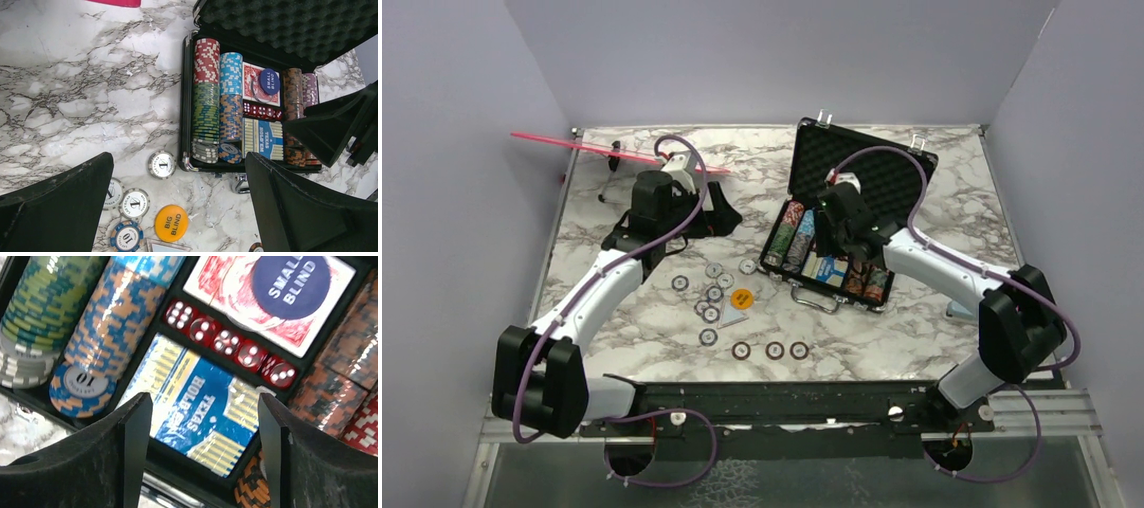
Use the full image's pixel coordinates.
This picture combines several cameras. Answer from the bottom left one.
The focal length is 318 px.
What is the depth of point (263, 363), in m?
0.214
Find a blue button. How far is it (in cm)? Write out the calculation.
Pixel: (290, 280)
Endpoints: (252, 280), (330, 280)
Span in the image = 330 − 252 = 78 px
Actual span ≈ 4.8 cm
Depth = focal length × actual span / span in the image = 318 × 4.8 / 78 = 19.6 cm
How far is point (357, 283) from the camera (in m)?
0.201
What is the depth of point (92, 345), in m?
0.189
